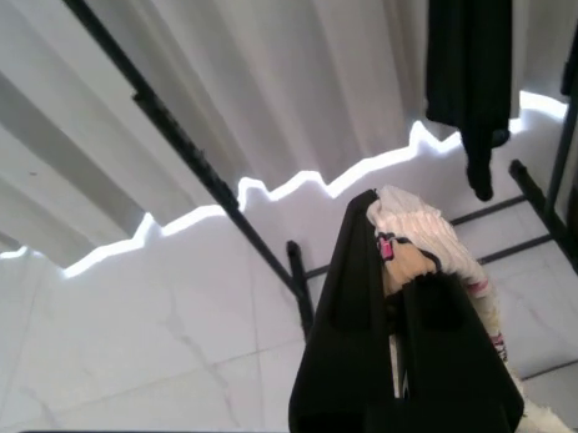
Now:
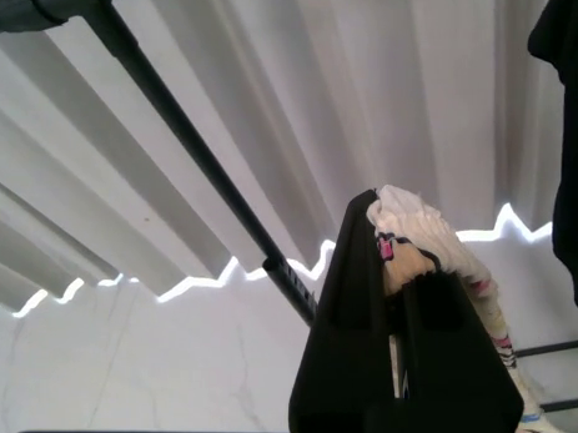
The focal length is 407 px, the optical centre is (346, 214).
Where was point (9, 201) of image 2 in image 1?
out of view
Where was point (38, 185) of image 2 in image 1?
out of view
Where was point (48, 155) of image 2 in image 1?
out of view
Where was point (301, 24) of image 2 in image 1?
out of view
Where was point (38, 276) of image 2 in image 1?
out of view
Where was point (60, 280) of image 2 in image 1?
out of view
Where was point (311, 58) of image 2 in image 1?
out of view
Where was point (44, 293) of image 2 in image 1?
out of view
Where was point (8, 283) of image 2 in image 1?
out of view
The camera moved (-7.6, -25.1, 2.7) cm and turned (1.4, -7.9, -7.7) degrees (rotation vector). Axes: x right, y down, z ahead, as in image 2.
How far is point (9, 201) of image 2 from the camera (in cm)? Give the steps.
In image 1: out of view, so can't triangulate
Depth ≈ 124.9 cm
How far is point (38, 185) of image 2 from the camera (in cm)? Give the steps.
In image 1: out of view, so can't triangulate
Depth ≈ 116.0 cm
